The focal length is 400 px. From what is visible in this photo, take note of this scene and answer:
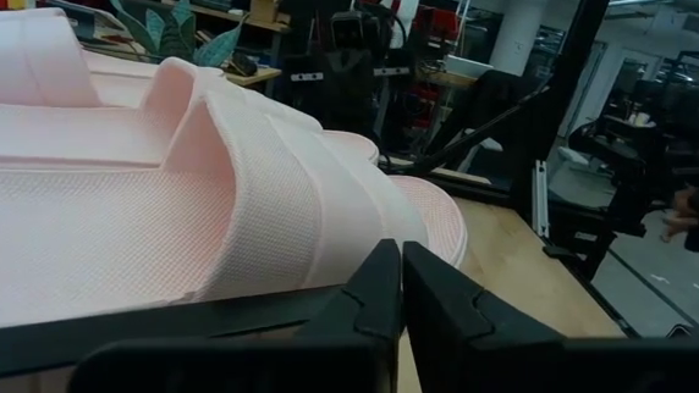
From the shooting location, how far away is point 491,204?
79.3cm

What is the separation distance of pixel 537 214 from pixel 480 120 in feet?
5.297

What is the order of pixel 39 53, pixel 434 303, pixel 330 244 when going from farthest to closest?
pixel 39 53 > pixel 330 244 > pixel 434 303

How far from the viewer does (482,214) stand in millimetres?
732

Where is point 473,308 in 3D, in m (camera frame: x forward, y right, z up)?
(0.066, 0.021, -0.019)

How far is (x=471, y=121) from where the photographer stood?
223.8 centimetres

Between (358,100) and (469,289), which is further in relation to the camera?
(358,100)

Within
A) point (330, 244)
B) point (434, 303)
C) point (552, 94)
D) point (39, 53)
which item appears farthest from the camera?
point (552, 94)

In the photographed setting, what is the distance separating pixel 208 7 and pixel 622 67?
500.2cm

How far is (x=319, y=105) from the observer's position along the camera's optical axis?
0.591 meters

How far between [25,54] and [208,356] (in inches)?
11.30

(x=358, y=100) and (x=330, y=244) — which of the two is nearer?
(x=330, y=244)

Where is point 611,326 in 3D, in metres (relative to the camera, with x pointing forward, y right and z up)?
(0.465, 0.318, -0.158)

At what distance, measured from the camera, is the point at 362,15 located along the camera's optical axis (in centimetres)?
56.6

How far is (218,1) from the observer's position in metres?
4.304

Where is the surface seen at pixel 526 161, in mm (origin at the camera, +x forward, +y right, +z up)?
(751, 342, 67)

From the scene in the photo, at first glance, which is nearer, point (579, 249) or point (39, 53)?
point (39, 53)

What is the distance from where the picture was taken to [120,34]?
2.147 meters

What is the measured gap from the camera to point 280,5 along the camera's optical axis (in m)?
4.300

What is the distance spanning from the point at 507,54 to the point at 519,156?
4.491 m

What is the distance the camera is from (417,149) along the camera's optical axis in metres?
2.969

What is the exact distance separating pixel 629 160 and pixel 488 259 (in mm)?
454

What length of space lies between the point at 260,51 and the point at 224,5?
2.094 ft
